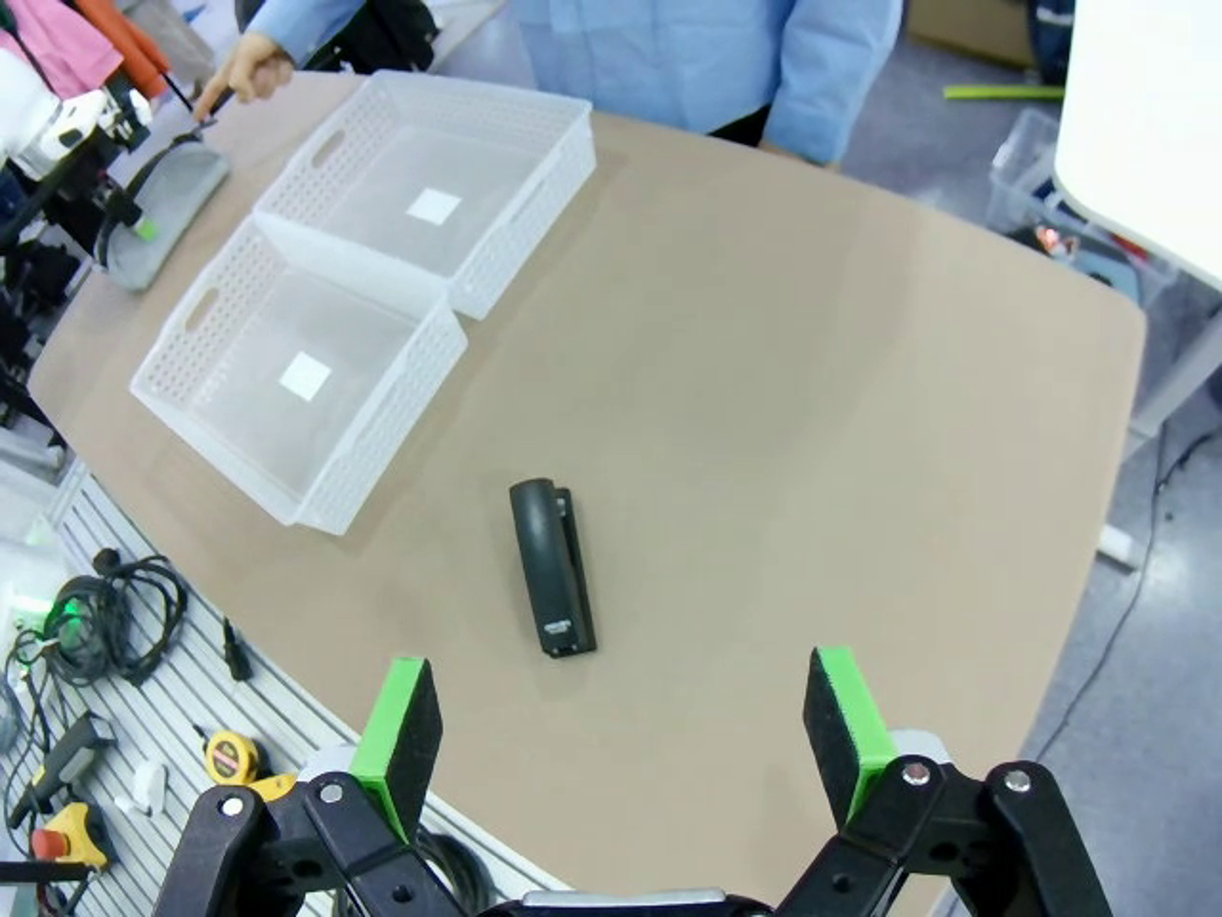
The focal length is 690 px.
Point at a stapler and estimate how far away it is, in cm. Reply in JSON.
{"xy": [548, 568], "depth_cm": 43.9}
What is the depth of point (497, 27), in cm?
223.5
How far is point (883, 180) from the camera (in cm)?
163.9
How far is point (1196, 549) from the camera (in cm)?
113.5
